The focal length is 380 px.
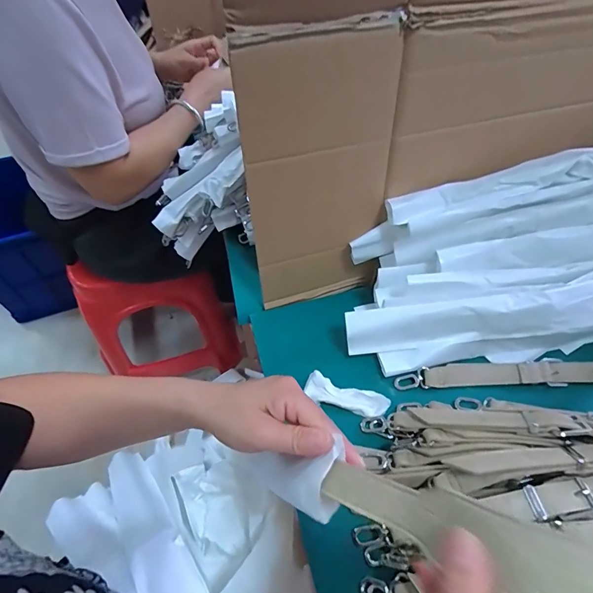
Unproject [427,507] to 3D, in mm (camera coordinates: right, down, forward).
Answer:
(70, 113, 202)

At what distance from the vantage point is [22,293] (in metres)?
1.340

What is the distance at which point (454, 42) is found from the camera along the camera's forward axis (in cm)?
36.4

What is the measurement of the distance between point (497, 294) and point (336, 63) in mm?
307

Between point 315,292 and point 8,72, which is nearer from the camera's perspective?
point 315,292

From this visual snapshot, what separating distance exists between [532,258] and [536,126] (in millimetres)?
170

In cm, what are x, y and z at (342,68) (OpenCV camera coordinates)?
(4.3, -21.2, 35.1)

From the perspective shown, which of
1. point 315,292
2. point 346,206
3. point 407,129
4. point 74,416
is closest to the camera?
point 74,416

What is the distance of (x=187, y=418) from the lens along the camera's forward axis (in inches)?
11.99

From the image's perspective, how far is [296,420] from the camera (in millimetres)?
288

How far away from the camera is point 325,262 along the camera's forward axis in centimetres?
50.3

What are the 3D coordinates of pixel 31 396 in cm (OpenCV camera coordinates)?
(-22.8, 8.7, 32.5)

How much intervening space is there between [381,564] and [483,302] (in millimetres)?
294

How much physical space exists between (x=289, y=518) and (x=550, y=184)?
1.600 ft

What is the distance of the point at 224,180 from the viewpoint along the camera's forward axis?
53.0 cm

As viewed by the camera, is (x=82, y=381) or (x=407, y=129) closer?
(x=82, y=381)

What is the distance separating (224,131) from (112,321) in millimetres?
659

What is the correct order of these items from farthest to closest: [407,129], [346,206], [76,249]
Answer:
1. [76,249]
2. [346,206]
3. [407,129]

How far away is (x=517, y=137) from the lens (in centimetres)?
47.9

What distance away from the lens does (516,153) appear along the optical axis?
0.503m

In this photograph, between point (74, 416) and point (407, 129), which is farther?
point (407, 129)

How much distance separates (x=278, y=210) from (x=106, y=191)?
349mm

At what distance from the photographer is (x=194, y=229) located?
0.616 metres
